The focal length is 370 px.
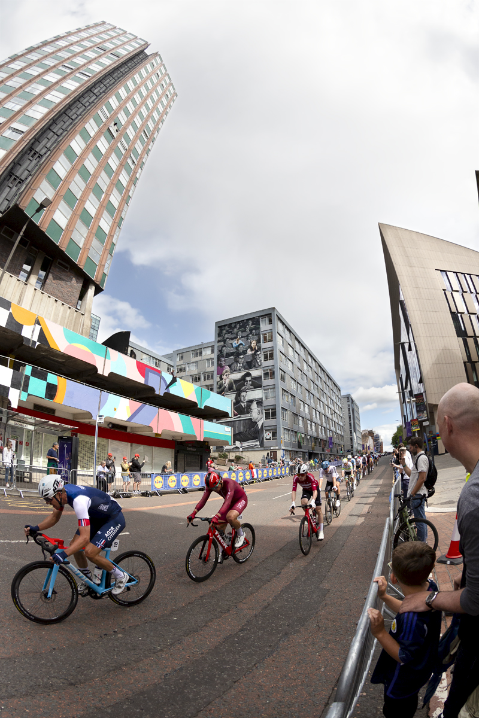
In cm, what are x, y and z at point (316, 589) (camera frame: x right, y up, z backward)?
(115, -344, -548)

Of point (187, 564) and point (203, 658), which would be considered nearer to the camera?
point (203, 658)

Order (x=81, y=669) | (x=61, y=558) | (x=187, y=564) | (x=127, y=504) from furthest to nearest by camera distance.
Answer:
(x=127, y=504), (x=187, y=564), (x=61, y=558), (x=81, y=669)

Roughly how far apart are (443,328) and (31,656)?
68658 millimetres

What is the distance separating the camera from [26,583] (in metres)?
4.11

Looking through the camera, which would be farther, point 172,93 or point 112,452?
point 172,93

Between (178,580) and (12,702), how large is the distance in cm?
318

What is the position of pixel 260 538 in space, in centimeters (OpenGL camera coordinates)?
(52, -437, -891)

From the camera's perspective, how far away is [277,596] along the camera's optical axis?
522 centimetres

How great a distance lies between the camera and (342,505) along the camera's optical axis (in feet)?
48.0

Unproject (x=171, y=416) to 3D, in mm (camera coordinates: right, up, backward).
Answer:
(-6371, -5361, -34375)

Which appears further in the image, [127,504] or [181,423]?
[181,423]

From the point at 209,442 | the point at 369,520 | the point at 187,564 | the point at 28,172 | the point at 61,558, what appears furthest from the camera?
the point at 209,442

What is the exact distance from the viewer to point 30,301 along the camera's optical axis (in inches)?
1074

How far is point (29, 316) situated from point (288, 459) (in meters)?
51.5

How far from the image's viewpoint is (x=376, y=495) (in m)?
17.6

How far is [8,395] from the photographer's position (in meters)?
19.9

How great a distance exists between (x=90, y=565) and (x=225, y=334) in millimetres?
68197

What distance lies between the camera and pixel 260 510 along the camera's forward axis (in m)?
14.2

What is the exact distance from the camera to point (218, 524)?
247 inches

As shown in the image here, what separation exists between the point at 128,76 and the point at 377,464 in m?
71.8

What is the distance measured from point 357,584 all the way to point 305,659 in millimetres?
2377

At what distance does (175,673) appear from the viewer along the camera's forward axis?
10.9ft
